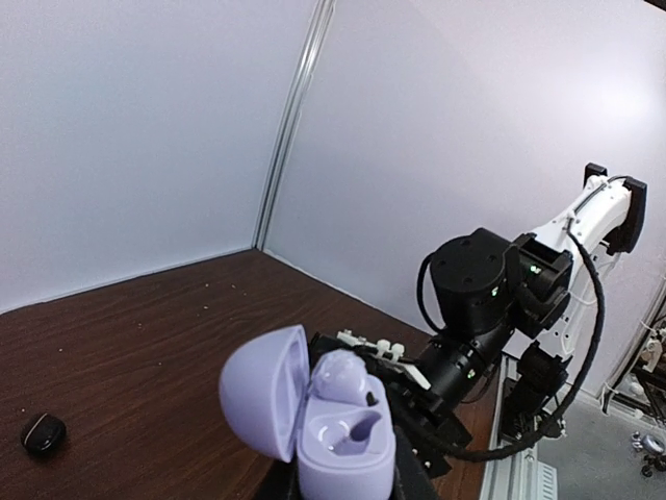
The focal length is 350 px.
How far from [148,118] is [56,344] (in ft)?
1.37

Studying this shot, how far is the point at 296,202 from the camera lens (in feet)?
3.10

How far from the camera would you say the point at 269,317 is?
653mm

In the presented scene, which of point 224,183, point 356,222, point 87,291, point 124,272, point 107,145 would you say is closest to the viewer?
point 107,145

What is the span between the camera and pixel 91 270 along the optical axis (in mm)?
541

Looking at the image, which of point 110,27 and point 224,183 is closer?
point 110,27

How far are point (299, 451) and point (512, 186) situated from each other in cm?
76.3

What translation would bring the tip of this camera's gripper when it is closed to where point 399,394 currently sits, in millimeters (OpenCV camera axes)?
(43, 50, 161)

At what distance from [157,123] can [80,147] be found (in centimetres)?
16.2

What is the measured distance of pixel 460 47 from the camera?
0.68 m

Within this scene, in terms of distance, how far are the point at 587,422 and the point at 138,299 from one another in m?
0.92

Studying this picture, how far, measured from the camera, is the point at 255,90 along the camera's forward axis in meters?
0.75

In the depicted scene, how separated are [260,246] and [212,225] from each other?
0.695ft

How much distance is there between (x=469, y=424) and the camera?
1.662ft

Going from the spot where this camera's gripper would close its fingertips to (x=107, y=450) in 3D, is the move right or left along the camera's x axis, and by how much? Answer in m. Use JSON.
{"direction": "left", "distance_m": 0.255}

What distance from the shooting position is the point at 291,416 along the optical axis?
70mm

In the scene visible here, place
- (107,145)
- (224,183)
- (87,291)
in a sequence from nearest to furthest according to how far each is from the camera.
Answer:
(107,145) < (87,291) < (224,183)

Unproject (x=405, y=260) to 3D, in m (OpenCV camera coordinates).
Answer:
(0.152, 0.001, 0.833)

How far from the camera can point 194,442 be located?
34.2 cm

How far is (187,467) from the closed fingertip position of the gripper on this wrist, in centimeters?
32.1

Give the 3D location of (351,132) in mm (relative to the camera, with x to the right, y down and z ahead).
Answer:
(23, -320, 839)

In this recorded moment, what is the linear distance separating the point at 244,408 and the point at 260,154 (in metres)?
0.89

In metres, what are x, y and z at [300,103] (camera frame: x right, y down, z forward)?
(-0.113, -0.424, 0.879)

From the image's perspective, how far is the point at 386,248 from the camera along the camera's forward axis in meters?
0.85

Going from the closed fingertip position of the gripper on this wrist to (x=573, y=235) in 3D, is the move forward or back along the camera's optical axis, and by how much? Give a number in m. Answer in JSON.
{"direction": "forward", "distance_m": 0.219}

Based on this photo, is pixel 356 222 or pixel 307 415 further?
pixel 356 222

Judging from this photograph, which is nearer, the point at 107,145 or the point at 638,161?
the point at 107,145
